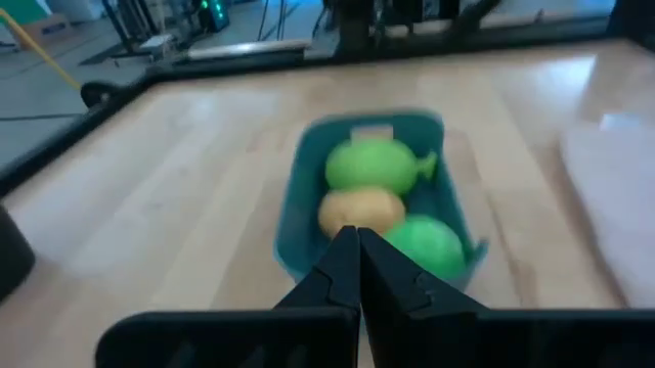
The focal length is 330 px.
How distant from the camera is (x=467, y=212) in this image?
243 mm

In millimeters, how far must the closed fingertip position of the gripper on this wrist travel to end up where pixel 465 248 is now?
94

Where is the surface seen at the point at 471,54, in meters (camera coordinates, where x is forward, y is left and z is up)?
(0.477, -0.205, 0.193)

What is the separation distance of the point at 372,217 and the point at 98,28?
6.38 meters

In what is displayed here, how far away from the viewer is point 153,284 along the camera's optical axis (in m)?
0.23

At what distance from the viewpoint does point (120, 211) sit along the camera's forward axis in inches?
12.04

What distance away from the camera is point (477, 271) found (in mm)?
203

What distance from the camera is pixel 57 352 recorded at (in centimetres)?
20.2

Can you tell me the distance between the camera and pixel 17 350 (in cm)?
20.8

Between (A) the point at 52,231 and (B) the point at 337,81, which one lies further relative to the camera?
(B) the point at 337,81

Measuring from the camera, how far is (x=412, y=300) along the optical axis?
6.2 cm

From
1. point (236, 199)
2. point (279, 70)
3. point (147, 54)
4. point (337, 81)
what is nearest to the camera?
point (236, 199)

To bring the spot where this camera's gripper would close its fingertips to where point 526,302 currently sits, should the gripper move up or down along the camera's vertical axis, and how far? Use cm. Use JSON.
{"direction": "down", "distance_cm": 4.5}

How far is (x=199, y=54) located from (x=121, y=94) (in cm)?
17.9

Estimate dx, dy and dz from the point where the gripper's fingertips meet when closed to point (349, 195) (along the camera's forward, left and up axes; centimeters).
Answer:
(10.7, -0.2, 1.4)

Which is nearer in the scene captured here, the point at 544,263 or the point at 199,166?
the point at 544,263

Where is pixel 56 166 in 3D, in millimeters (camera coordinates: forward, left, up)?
(395, 330, 26)

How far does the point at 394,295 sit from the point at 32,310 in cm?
28.4

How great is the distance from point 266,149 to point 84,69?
15.055 feet

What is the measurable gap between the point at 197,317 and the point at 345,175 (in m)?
0.20

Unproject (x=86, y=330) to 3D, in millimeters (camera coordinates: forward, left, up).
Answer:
(211, 157, -92)

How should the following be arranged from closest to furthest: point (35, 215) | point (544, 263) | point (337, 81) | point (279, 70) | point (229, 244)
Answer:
point (544, 263) → point (229, 244) → point (35, 215) → point (337, 81) → point (279, 70)

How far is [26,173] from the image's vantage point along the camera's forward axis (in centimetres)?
37.9

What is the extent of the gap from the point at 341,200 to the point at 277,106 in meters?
0.26

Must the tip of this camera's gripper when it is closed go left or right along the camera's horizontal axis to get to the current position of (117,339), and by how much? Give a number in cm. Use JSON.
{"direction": "left", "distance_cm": 3.3}

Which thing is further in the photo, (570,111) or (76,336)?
(570,111)

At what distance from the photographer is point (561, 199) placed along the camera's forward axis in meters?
0.24
